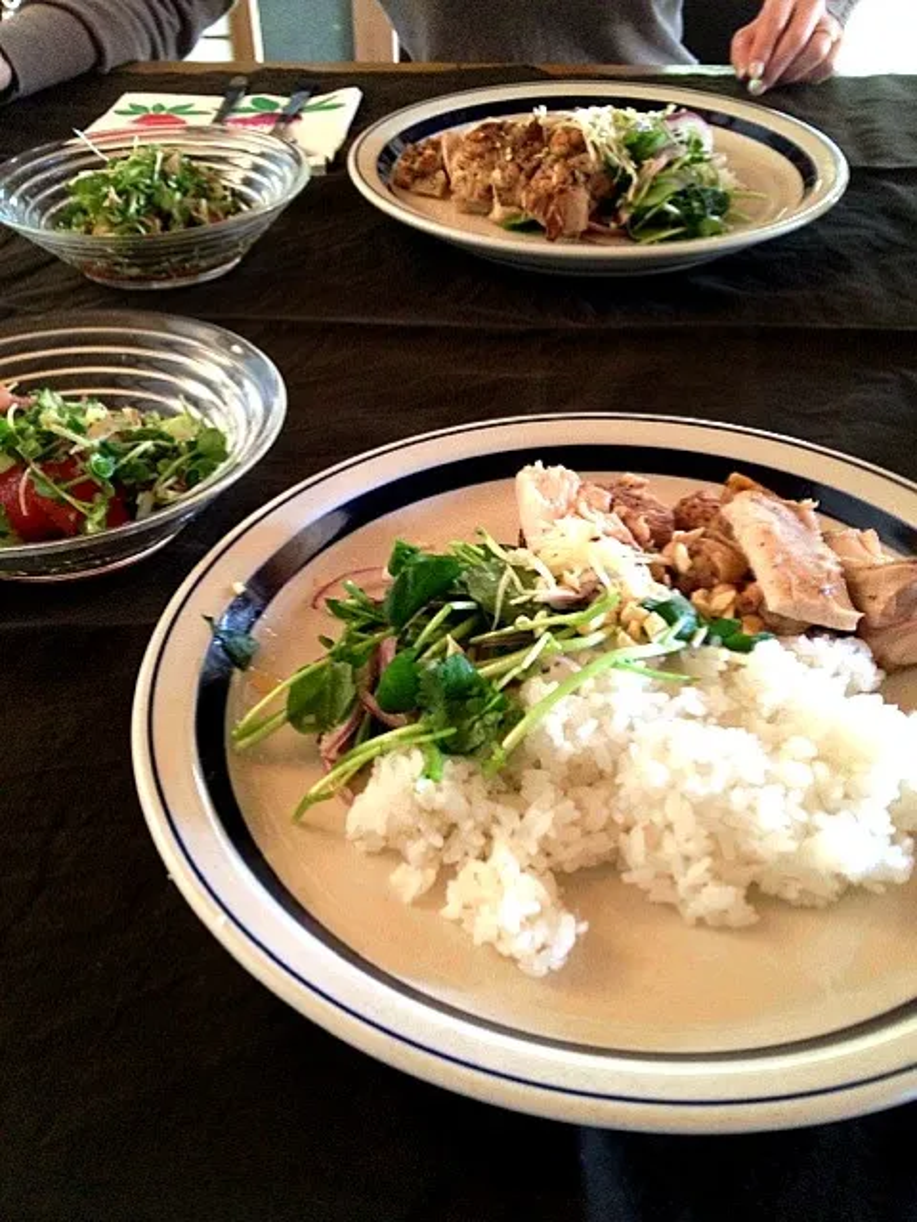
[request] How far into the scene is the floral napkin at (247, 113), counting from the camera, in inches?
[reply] 38.1 in
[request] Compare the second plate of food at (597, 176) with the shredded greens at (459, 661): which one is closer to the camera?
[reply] the shredded greens
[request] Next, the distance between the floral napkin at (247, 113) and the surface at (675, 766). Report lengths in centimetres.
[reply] 55.8 cm
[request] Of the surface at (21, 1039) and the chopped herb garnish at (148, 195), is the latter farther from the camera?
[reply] yes
